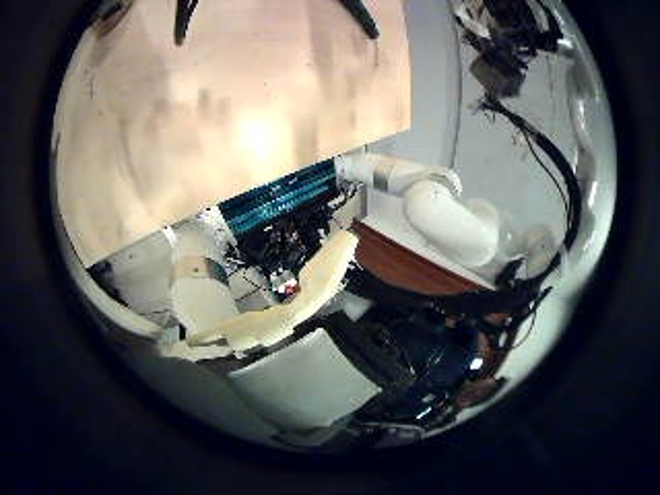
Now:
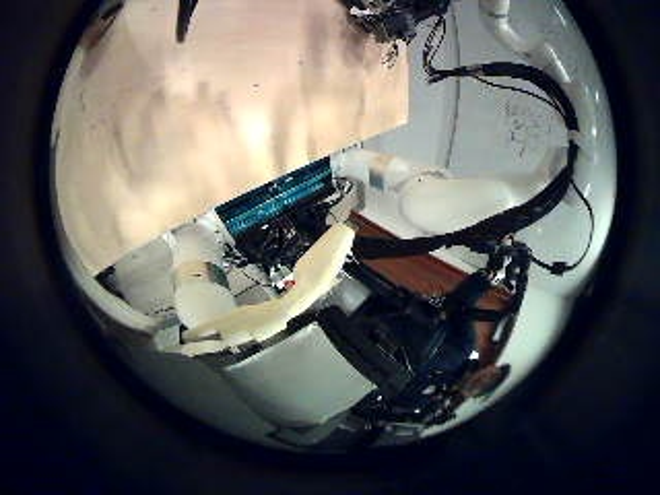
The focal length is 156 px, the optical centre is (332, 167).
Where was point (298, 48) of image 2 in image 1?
[303, 51]
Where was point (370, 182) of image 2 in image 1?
[374, 185]
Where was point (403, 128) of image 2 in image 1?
[405, 133]
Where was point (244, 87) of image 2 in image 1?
[251, 87]
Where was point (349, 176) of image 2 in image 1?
[353, 178]
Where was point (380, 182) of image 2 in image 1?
[384, 184]
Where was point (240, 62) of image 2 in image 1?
[247, 63]
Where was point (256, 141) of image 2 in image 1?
[261, 140]
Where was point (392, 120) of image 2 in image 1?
[395, 125]
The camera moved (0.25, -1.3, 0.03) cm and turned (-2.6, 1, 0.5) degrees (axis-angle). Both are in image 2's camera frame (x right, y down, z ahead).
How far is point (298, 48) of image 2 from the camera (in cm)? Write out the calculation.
In image 1: (303, 51)
Lens distortion: too large to triangulate
Estimated depth ≈ 25.1 cm
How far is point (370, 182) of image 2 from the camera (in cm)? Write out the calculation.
In image 1: (374, 185)
Lens distortion: small
Without the rotation = (374, 185) rotated by (2.6, -1, -0.5) degrees = (371, 177)
Parallax in y = 177 - 182 = -5 px, too small to triangulate
Estimated depth ≈ 41.1 cm
